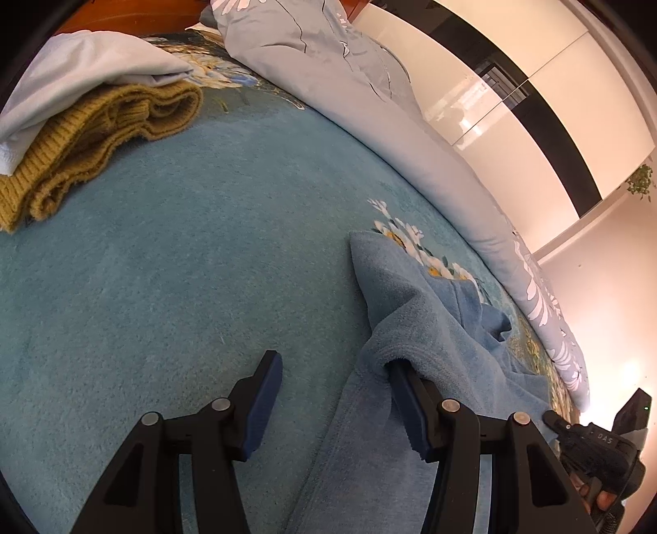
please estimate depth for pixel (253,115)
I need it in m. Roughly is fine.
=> 0.24 m
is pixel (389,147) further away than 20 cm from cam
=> Yes
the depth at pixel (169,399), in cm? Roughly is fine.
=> 8 cm
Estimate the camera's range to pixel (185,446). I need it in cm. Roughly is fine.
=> 6 cm
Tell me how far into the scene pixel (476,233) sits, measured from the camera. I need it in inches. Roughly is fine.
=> 15 in
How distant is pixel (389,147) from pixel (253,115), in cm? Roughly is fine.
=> 23 cm
